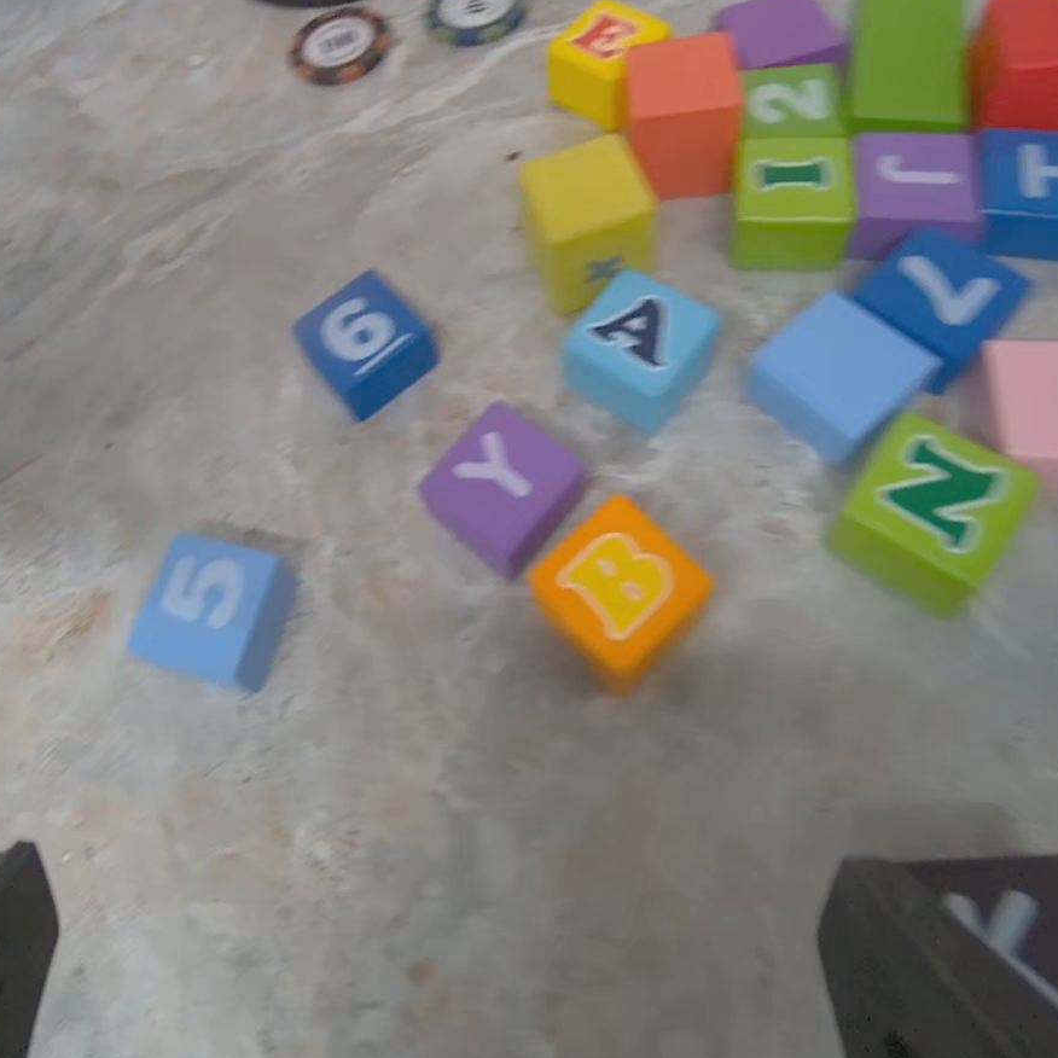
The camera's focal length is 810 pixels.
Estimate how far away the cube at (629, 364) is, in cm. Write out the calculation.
Actual size ~ 3.3 cm
Edge pixels: (604, 406), (674, 291)
Apparent size = sqrt((674 - 604)**2 + (406 - 291)**2) = 135 px
Depth = focal length * actual size / apparent size = 810 * 3.3 / 135 = 19.8 cm
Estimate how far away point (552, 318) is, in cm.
23.7
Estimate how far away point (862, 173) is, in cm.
22.0
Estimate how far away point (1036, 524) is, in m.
0.182
